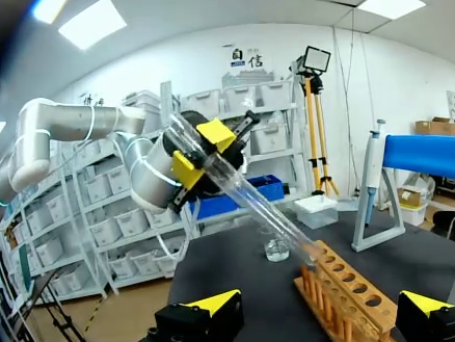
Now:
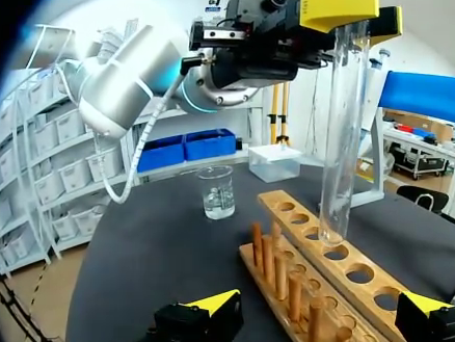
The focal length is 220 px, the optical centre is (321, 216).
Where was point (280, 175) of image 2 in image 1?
[323, 221]
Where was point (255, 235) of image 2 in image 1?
[303, 270]
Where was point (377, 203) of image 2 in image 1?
[399, 237]
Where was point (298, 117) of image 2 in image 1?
[337, 157]
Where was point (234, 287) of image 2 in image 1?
[290, 305]
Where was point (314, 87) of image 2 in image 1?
[348, 126]
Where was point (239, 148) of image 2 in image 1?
[287, 192]
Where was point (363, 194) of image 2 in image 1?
[387, 232]
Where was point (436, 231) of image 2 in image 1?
[446, 254]
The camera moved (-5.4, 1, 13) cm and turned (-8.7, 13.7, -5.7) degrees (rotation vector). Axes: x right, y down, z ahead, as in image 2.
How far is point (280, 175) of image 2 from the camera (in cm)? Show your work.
Match in image 1: (323, 221)
Lens distortion: small
With the camera's turn undone = (323, 221) rotated by (8.7, -13.7, 5.7) degrees = (270, 184)
Shift in x = 270 - 280 = -10 px
Pixels from centre = 270 - 321 = -51 px
Depth = (focal length × move right - pixels from centre × move ahead) / shift = (220 × (-5.4) - (-51) × 13) / (-10) = (-1188 - (-663)) / (-10) = -525 / (-10) = 52.5 cm
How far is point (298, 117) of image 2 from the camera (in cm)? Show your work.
Match in image 1: (337, 157)
Lens distortion: too large to triangulate
Depth ≈ 242.0 cm
